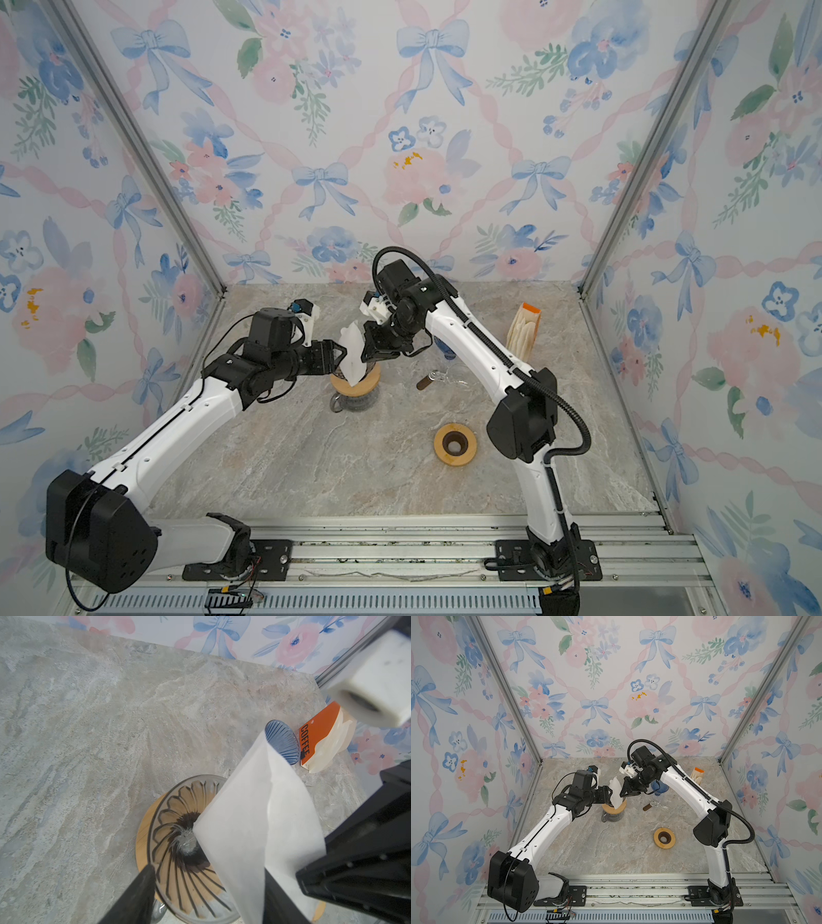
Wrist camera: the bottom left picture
Estimate how far from the lens the orange pack marked COFFEE near [319, 738] is.
a. 88.7 cm
b. 43.7 cm
c. 21.5 cm
Answer: b.
If I'm looking through this camera, how far away is the blue ribbed dripper near [282, 741]?
a. 7.4 cm
b. 38.4 cm
c. 12.8 cm
d. 22.1 cm
Answer: b.
Is the spot at [66, 862] nearer than 50 cm to the camera or not?
a. No
b. Yes
Answer: b.
How big is the depth gap between the spot at [345, 644] and the spot at [54, 773]?
a. 22.0 cm
b. 33.8 cm
Answer: b.
Which is closest to the camera between the spot at [329, 756] and the spot at [336, 862]?
a. the spot at [329, 756]
b. the spot at [336, 862]
Answer: b.
Work out how far the spot at [336, 862] is from the blue ribbed dripper near [282, 741].
a. 32.1 cm
b. 14.7 cm
Answer: a.
Could you tell me how far apart the orange pack marked COFFEE near [319, 738] and the spot at [78, 842] really are?
a. 100.7 cm
b. 28.1 cm
c. 53.2 cm
d. 190.7 cm
Answer: c.
Is it the case that the spot at [373, 746] is closer to the camera than the spot at [78, 842]?
a. Yes
b. No
Answer: b.
